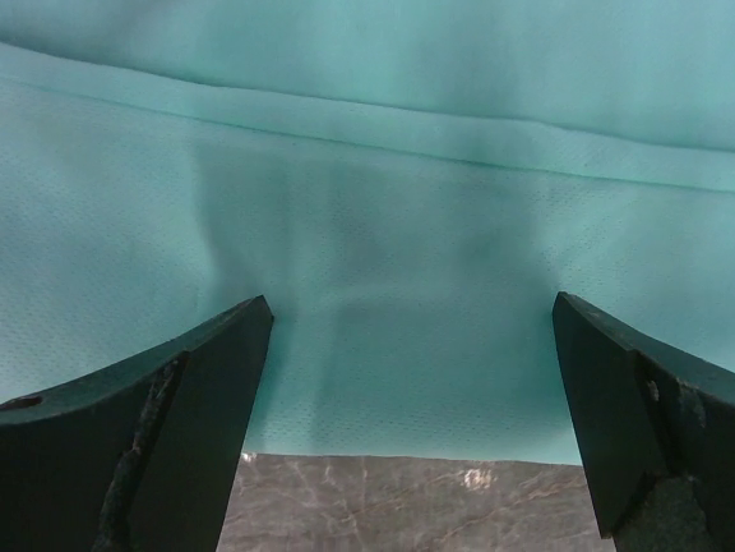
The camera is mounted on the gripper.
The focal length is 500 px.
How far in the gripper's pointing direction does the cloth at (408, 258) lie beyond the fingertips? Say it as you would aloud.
One centimetre.
